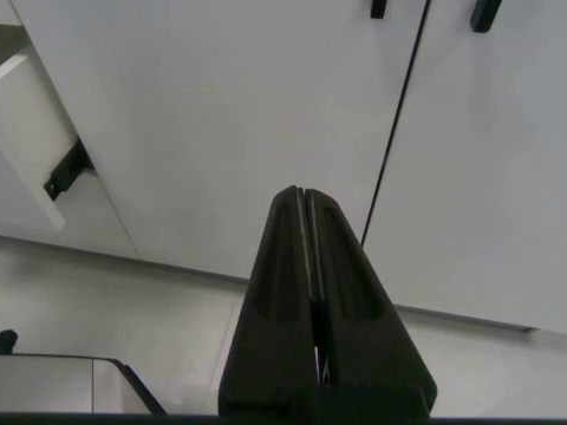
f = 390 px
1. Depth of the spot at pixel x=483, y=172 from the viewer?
The spot at pixel x=483, y=172 sits about 45.9cm away.
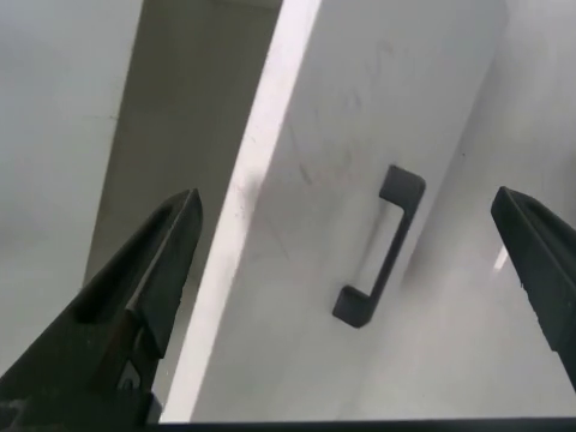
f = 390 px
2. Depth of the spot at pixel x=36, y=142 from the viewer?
The spot at pixel x=36, y=142 sits about 19.3cm away.
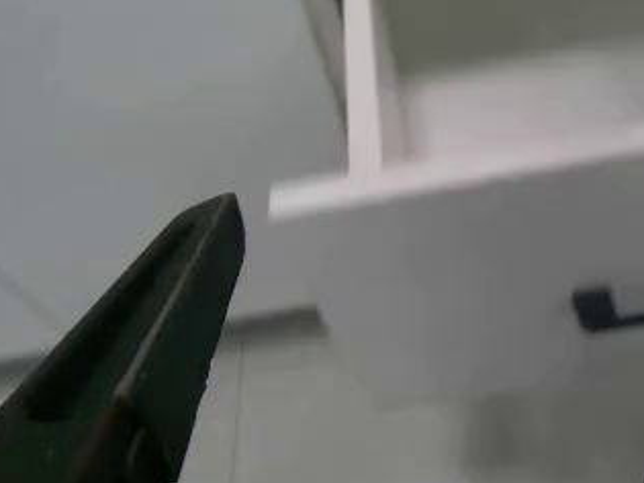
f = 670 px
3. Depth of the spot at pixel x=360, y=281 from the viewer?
The spot at pixel x=360, y=281 sits about 33.0cm away.
